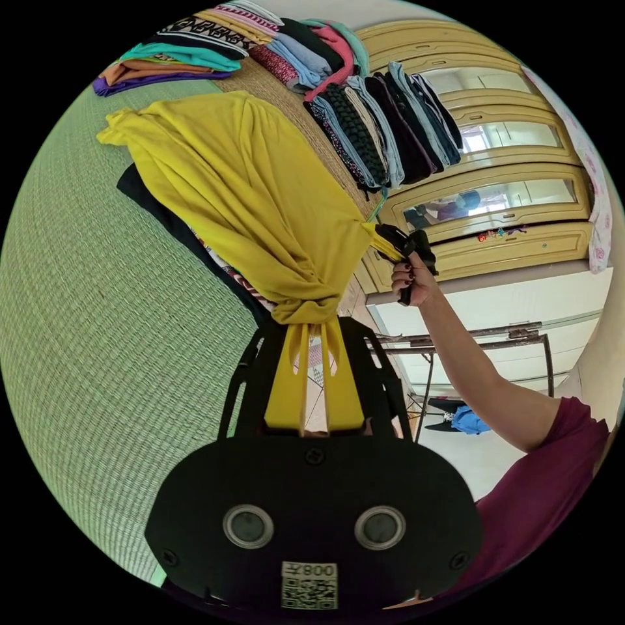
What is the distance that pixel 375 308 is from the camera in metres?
2.272

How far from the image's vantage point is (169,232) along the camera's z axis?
167mm

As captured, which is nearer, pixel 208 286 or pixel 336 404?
pixel 336 404

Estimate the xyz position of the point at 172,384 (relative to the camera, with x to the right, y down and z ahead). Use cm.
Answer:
(-15.4, 7.1, 15.7)

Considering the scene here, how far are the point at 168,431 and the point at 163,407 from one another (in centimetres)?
2.9

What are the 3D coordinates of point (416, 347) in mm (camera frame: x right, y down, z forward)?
(730, 199, 1177)

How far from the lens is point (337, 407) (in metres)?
0.068

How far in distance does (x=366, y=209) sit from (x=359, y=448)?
844 millimetres

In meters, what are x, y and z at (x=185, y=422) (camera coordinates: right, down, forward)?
(-0.145, 0.117, 0.156)

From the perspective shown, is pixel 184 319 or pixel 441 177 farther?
pixel 441 177

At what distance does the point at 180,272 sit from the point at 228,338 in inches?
3.95

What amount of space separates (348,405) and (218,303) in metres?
0.202

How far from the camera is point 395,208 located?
1.278 m

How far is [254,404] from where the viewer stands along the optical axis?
67 mm

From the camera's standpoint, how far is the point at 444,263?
1.432 m

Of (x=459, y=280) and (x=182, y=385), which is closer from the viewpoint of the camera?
(x=182, y=385)

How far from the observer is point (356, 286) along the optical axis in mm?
2145

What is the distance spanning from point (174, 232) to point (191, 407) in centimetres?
20.7

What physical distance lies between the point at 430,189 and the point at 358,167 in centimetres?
90.8

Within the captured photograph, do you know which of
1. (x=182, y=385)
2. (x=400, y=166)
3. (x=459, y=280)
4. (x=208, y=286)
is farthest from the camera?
(x=459, y=280)

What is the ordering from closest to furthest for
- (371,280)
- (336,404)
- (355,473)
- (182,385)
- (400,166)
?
(355,473) < (336,404) < (182,385) < (400,166) < (371,280)

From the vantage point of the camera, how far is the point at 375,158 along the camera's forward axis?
0.560 m

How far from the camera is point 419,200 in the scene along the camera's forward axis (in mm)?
1140
